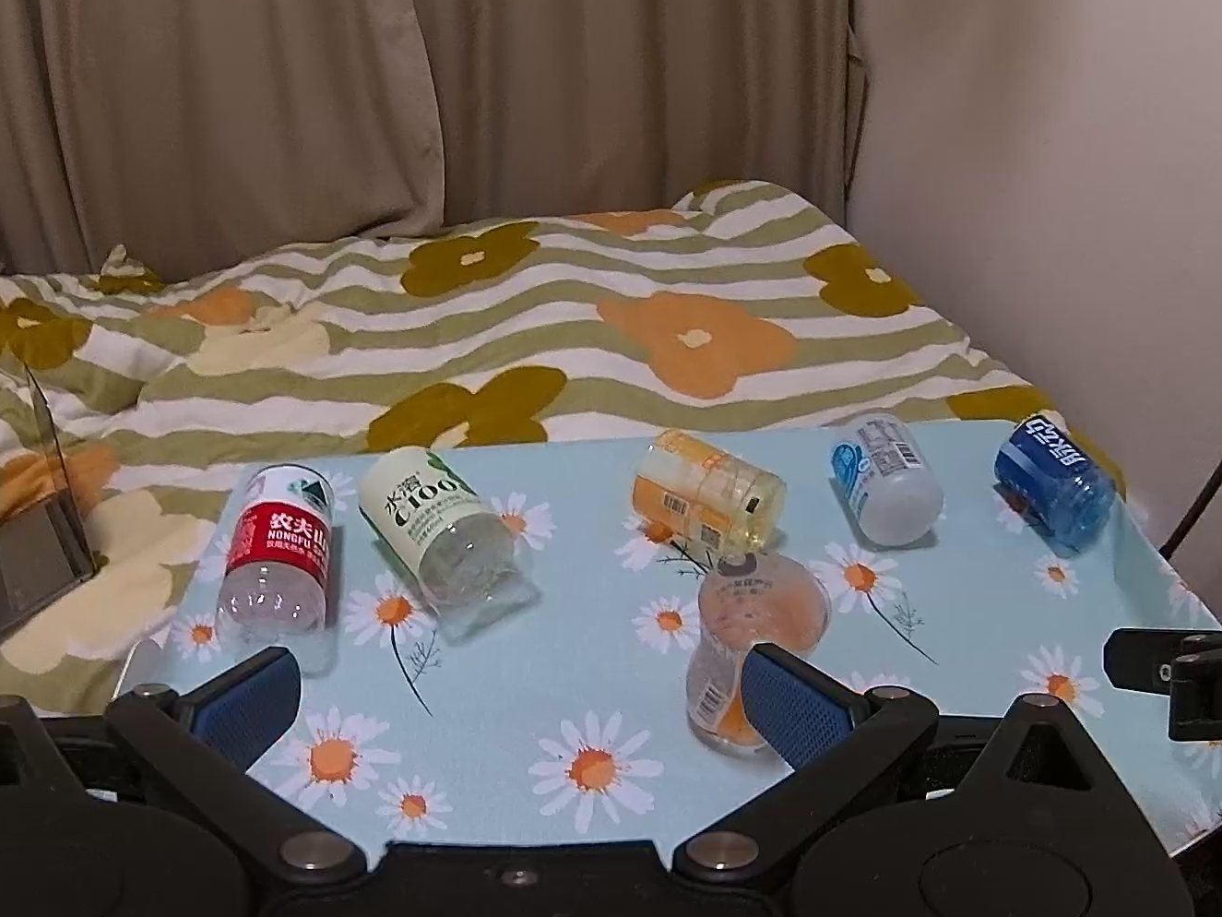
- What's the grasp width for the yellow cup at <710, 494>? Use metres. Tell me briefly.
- Somewhere near 0.056 meters.
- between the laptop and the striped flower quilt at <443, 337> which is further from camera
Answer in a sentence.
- The striped flower quilt is further.
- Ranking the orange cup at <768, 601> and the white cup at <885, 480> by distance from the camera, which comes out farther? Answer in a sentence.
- The white cup is more distant.
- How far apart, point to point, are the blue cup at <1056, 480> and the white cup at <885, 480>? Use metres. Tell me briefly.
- Just about 0.146 meters.
